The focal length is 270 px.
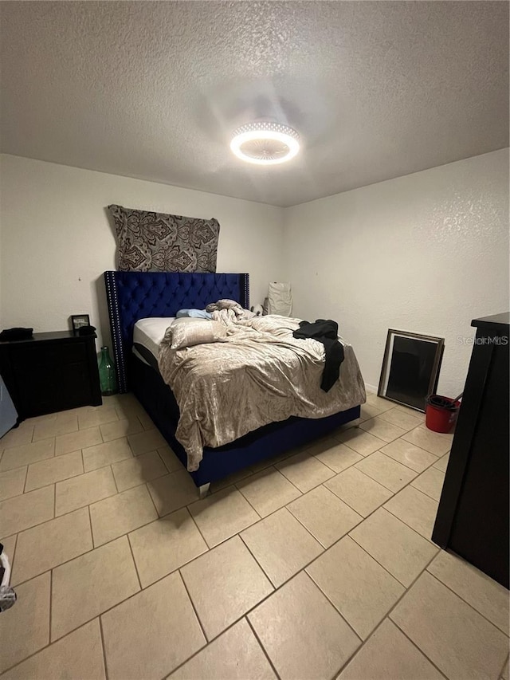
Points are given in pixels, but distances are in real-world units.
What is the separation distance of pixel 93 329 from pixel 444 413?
3.55 m

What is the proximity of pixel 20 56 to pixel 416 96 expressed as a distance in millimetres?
2152

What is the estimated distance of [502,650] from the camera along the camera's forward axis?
3.53 feet

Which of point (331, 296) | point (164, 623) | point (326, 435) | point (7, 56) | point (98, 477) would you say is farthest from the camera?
point (331, 296)

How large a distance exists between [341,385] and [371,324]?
1372 mm

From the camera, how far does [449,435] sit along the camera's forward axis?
2.54m

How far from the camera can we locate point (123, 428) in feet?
8.36

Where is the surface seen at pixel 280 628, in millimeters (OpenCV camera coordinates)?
(108, 1199, 1136)

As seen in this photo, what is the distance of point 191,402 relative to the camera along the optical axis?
1.68m

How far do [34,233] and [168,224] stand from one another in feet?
4.43

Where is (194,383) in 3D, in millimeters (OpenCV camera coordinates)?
(-375, 268, 1703)

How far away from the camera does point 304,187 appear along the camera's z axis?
3379 mm

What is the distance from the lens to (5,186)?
2555 mm

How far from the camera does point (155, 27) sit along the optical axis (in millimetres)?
1209

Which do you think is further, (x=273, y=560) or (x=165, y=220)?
(x=165, y=220)

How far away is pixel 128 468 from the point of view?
2041mm

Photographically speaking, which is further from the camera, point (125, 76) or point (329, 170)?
point (329, 170)

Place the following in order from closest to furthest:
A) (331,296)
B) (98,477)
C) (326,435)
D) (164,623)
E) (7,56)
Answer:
(164,623) < (7,56) < (98,477) < (326,435) < (331,296)

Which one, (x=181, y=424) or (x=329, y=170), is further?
(x=329, y=170)

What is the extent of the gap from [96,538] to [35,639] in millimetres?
434

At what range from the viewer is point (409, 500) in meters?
1.79

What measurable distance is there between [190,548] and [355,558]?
0.87 metres

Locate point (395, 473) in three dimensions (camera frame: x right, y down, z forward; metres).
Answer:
(1.05, 0.99, 2.04)
